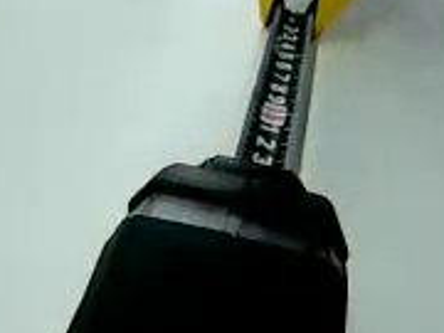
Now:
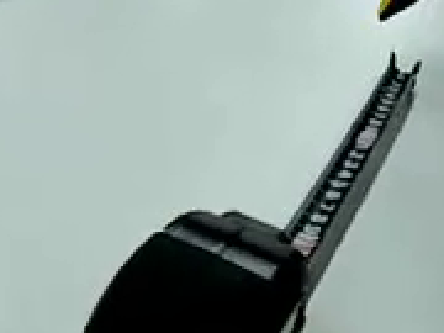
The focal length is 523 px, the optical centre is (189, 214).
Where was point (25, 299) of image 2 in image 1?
out of view
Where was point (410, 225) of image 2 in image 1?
[364, 146]
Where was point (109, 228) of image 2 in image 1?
[20, 212]
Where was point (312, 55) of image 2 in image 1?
out of view
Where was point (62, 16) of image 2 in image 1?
out of view
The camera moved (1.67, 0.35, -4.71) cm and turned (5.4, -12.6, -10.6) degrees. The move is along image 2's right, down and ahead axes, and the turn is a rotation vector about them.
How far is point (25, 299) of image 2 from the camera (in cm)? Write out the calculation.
Match in image 1: out of view, so can't triangulate
Depth by eye ≈ 21.8 cm
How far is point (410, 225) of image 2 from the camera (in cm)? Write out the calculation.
Match in image 1: (364, 146)
Lens distortion: too large to triangulate
Depth by eye ≈ 25.9 cm
